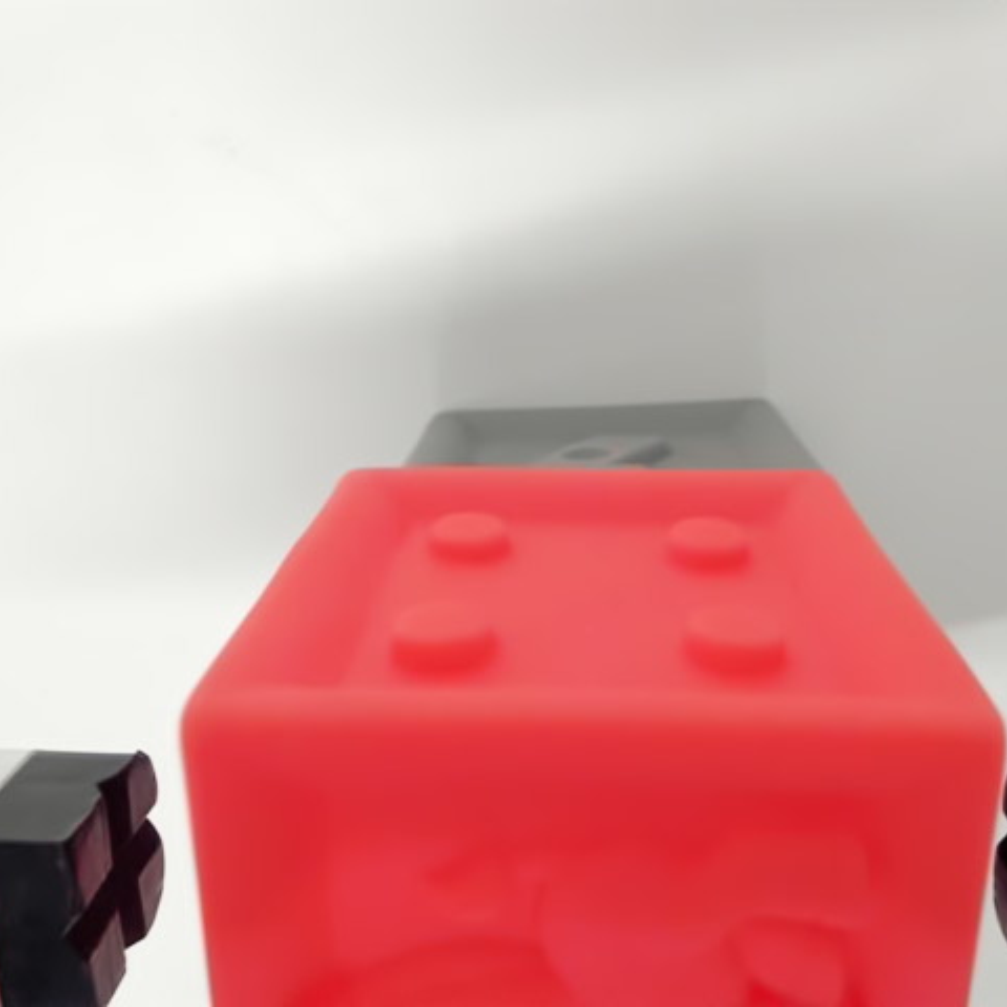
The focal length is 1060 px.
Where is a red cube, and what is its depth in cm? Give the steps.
Location: (546, 739)
Edges: (185, 737), (1001, 737)
Apparent size = 1001 - 185 = 816 px
Real size: about 5.3 cm
Distance = focal length * real size / apparent size = 1060 * 5.3 / 816 = 6.9 cm
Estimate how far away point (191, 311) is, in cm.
16.6
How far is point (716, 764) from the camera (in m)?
0.071
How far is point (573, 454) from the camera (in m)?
0.151
